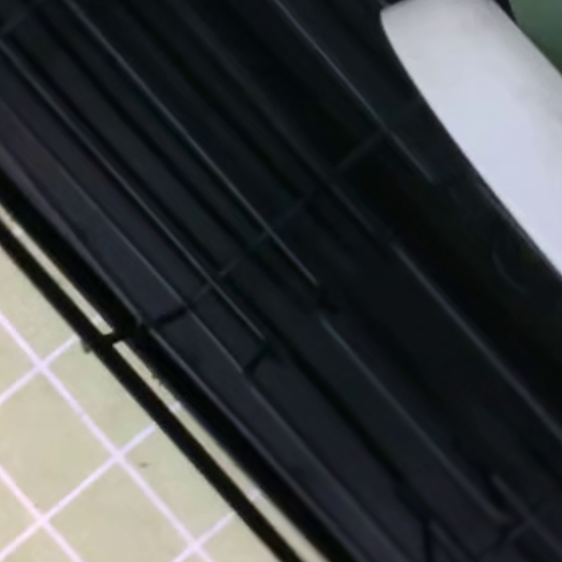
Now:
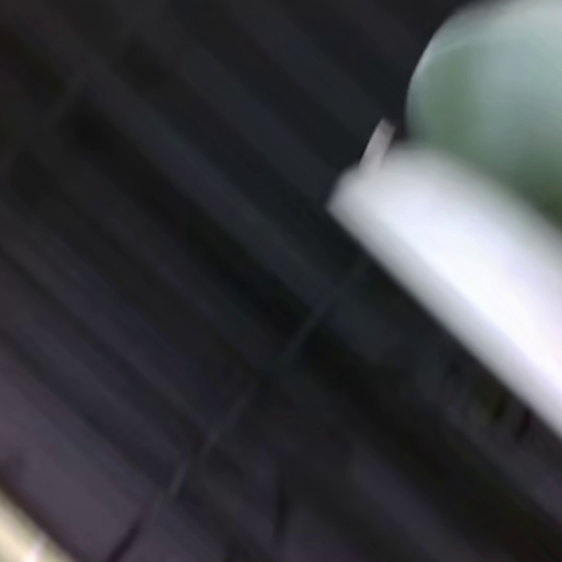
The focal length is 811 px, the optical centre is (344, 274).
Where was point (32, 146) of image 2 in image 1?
out of view
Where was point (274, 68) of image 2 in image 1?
out of view
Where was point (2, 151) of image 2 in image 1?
out of view
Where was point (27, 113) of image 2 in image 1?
out of view
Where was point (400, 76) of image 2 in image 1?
out of view
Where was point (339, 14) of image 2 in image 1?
out of view
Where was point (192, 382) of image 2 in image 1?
[320, 174]
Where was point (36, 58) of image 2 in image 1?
out of view
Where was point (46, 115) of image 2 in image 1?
out of view
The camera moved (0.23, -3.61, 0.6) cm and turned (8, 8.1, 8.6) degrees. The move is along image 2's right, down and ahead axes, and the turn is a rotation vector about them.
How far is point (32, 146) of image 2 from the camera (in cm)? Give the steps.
In image 1: out of view, so can't triangulate
Depth ≈ 37.0 cm
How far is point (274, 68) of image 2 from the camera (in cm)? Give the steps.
In image 1: out of view, so can't triangulate
Depth ≈ 38.0 cm
